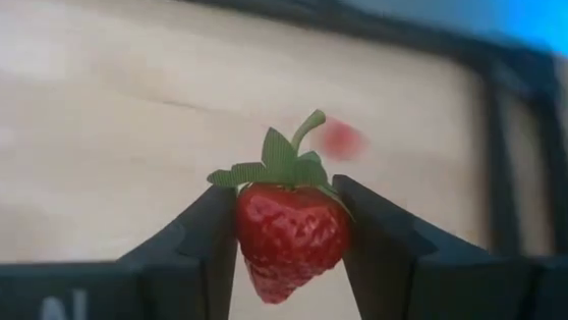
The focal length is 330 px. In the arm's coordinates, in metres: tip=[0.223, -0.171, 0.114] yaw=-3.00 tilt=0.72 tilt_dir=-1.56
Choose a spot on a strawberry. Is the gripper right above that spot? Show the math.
Strawberry: pixel (290, 238)
Where the gripper would land: (293, 194)
Error right in the image ≈ -0.005 m
Error up in the image ≈ -0.015 m
Image right, in the arm's axes = (cos(yaw), sin(yaw)) = (cos(-3.00), sin(-3.00)) = (-0.990, -0.141)
Image up, in the arm's axes = (-sin(yaw), cos(yaw)) = (0.141, -0.990)
Move = error right · image right + error up · image up = -0.005 · (-0.990, -0.141) + (-0.015) · (0.141, -0.990) = (0.003, 0.016) m
Target = tip + move = (0.223, -0.171) + (0.003, 0.016) = (0.226, -0.155) m
Length of the move = √(0.003² + 0.016²) = 0.016 m
Lined up (within 0.02 m)? 0.016 < 0.02, so yes
